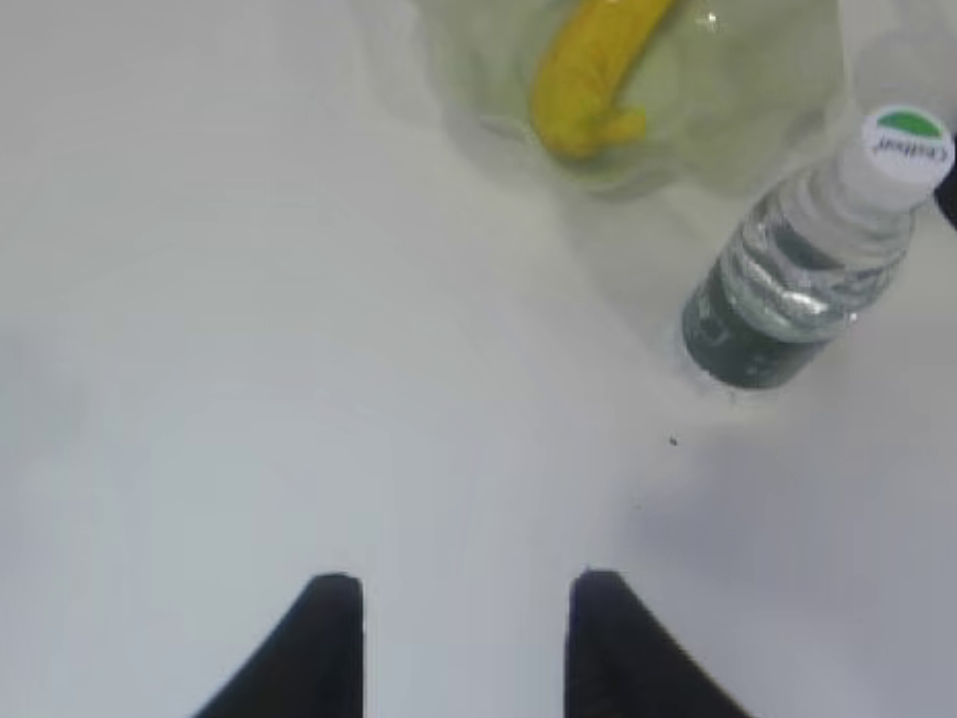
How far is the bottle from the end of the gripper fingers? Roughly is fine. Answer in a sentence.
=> The distance from the fingertips to the bottle is 29 centimetres.
